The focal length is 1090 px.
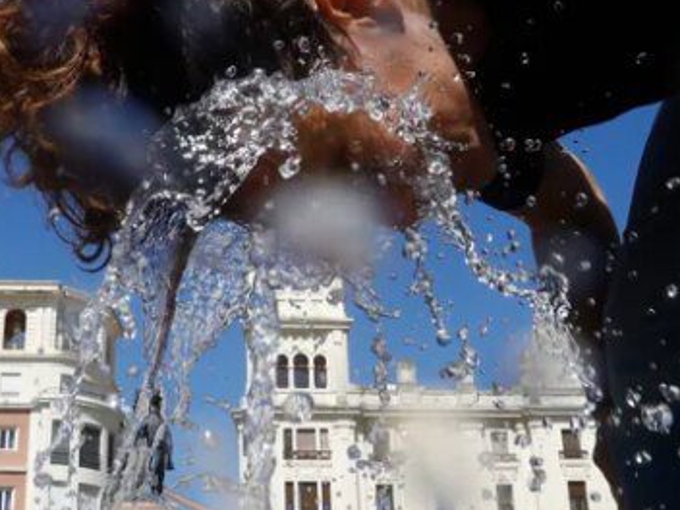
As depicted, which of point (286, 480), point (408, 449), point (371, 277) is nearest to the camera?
point (371, 277)

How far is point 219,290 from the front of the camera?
2054 mm

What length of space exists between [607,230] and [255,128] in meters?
0.68

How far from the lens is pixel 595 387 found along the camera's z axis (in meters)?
1.72

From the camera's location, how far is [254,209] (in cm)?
153

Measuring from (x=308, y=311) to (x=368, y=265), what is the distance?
1.77 ft

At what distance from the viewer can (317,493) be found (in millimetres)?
43963

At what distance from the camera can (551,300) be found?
71.7 inches

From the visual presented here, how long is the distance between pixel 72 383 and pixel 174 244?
0.54 m

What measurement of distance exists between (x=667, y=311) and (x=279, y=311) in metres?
0.77

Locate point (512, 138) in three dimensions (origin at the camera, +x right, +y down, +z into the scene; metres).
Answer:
(0.24, -0.17, 1.60)

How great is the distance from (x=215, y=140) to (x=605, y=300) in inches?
26.4

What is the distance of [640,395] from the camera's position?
1541 mm

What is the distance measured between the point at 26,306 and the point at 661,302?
1896 inches

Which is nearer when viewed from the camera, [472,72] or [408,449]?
[472,72]

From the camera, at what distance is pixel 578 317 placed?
1762 millimetres

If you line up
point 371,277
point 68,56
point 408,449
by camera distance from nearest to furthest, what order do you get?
point 68,56 < point 371,277 < point 408,449

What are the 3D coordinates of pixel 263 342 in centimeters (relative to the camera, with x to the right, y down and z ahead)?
(-15, 17, 213)

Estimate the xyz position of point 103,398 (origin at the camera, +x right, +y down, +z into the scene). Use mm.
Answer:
(-9788, 5998, 44659)

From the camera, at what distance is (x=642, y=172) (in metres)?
1.65

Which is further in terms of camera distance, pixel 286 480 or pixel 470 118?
pixel 286 480

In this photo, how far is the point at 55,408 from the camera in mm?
2217

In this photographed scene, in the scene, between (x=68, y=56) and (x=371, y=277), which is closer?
(x=68, y=56)
